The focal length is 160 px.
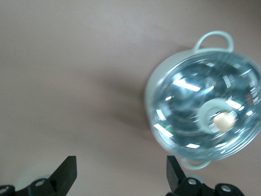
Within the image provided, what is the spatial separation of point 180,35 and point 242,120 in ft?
0.829

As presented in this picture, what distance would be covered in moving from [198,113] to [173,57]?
13.3 centimetres

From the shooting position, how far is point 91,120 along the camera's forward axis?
480 millimetres

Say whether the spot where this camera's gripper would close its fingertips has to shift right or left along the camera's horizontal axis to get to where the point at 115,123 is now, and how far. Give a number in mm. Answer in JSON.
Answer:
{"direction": "left", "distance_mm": 40}

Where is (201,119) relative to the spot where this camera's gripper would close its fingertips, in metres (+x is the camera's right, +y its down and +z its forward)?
(0.138, -0.027, 0.126)

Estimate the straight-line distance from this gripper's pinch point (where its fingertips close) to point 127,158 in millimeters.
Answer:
376

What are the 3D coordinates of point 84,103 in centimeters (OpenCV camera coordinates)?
(-13.9, 1.1, 46.5)

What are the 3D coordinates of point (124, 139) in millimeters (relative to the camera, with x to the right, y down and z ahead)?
(-24, 123, 497)

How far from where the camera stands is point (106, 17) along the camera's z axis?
0.401 metres

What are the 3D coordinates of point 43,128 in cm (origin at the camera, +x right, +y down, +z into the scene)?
(-27.6, 9.0, 48.8)

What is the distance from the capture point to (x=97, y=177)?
1.767ft

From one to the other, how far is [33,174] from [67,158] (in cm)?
52.3

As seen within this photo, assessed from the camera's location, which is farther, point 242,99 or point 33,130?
point 33,130

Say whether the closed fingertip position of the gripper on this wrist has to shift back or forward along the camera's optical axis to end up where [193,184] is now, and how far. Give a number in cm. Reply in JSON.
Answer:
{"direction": "back", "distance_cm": 6.2}

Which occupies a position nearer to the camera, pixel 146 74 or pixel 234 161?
pixel 146 74

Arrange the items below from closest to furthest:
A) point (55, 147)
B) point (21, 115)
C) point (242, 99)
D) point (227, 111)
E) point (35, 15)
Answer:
point (227, 111) < point (242, 99) < point (35, 15) < point (21, 115) < point (55, 147)

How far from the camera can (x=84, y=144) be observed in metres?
0.502

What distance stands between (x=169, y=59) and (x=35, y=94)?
1.264 feet

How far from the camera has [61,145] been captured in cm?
50.3

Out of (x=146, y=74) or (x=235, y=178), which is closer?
(x=146, y=74)

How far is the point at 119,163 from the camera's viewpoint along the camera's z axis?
1.715 ft

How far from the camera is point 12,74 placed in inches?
17.35

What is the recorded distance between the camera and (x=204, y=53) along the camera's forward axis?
0.967 ft

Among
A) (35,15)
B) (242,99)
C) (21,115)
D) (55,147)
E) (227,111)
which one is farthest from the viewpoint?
(55,147)

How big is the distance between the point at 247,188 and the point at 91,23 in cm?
73.0

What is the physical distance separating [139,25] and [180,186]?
39.2 cm

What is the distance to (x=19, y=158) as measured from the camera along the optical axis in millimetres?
518
